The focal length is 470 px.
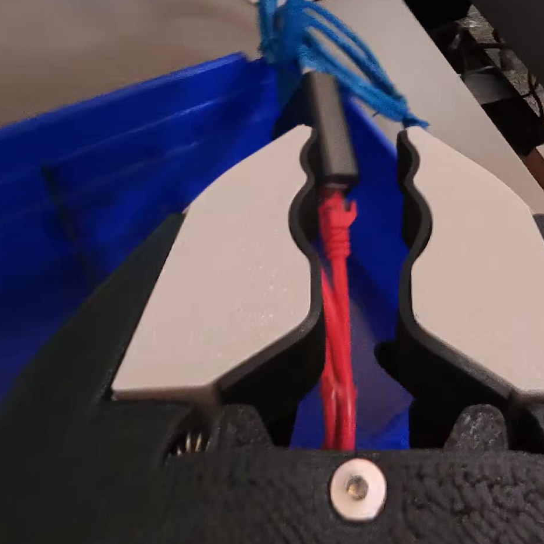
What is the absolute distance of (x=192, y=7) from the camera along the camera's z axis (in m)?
0.41

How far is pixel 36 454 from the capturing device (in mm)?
70

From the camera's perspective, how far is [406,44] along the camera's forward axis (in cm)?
38.9

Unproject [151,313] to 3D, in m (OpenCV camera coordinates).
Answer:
(-0.018, 0.005, 0.082)

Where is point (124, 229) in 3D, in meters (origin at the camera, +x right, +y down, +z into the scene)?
(-0.089, -0.032, 0.323)

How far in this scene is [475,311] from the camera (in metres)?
0.07

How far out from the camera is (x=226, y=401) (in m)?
0.07

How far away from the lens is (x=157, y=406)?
2.82 inches

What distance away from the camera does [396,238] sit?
261 mm

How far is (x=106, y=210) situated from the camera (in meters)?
0.30

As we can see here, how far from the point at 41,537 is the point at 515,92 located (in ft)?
1.72

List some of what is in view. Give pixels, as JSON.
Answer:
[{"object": "red cable", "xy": [338, 300]}]
